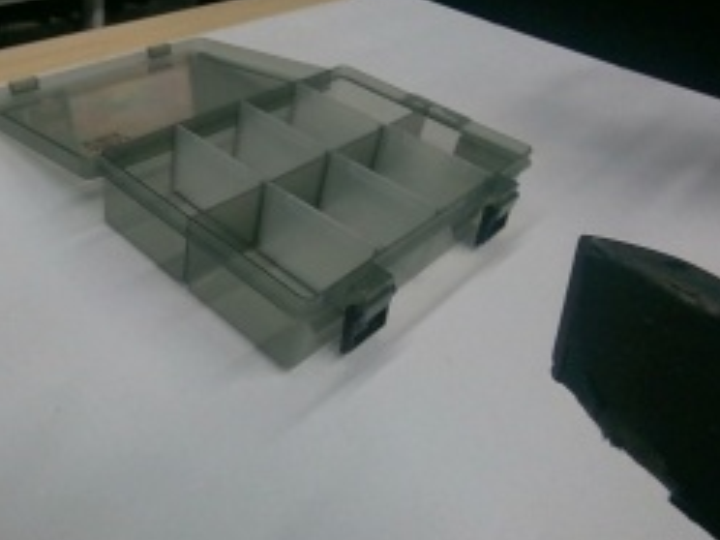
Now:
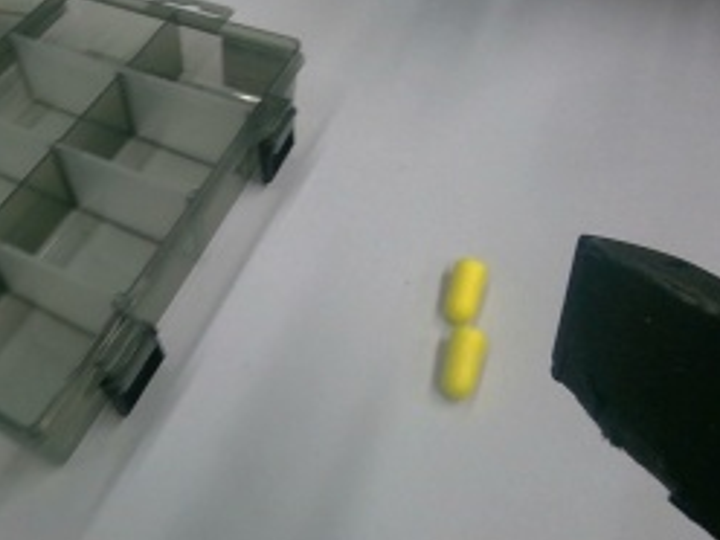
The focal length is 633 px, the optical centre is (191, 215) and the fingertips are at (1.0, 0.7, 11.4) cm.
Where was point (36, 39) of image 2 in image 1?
[319, 91]
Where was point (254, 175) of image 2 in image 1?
[467, 237]
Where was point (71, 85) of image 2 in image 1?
[330, 132]
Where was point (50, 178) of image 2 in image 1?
[314, 177]
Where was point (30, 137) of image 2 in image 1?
[310, 143]
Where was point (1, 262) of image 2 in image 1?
[270, 215]
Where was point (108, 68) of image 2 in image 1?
[373, 122]
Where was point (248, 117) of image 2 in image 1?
[485, 180]
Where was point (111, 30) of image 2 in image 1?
[371, 105]
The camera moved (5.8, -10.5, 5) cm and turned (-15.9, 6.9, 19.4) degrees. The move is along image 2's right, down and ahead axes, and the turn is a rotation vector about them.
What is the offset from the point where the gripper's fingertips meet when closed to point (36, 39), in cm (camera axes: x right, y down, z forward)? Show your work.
Match in image 1: (319, 91)
Lens distortion: small
Without the rotation = (319, 91) rotated by (15.9, -6.9, -19.4) degrees = (167, -128)
Parallax in y = -128 − 39 = -167 px
Pixels from centre = -128 − 215 = -343 px
Depth = (focal length × move down − pixels from centre × move ahead) / parallax = (633 × (-10.5) − (-343) × 5) / (-167) = (-6646.5 − (-1715)) / (-167) = -4931.5 / (-167) = 29.5 cm
Right of the camera = (x − centre x) × depth / focal length = (36 − 191) × 29.5 / 633 = -7.2 cm
Down from the camera = (y − centre y) × depth / focal length = (39 − 215) × 29.5 / 633 = -8.2 cm
From the fingertips = (right, down, depth) − fingertips = (-7.2, -8.2, 29.5) − (1.0, 0.7, 11.4) = (-8.2, -8.9, 18.1) cm
Would the fingertips close on that exact spot? no
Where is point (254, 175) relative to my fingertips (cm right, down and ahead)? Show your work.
Match in image 1: (467, 237)
Lens distortion: small
Without the rotation = (467, 237) rotated by (15.9, -6.9, -19.4) degrees = (354, -18)
Parallax in y = -18 − 175 = -193 px
Pixels from centre = -18 − 215 = -233 px
Depth = (focal length × move down − pixels from centre × move ahead) / parallax = (633 × (-10.5) − (-233) × 5) / (-193) = (-6646.5 − (-1165)) / (-193) = -5481.5 / (-193) = 28.4 cm
Right of the camera = (x − centre x) × depth / focal length = (254 − 191) × 28.4 / 633 = 2.8 cm
Down from the camera = (y − centre y) × depth / focal length = (175 − 215) × 28.4 / 633 = -1.8 cm
From the fingertips = (right, down, depth) − fingertips = (2.8, -1.8, 28.4) − (1.0, 0.7, 11.4) = (1.8, -2.5, 17.0) cm
Would the fingertips close on that exact spot? no
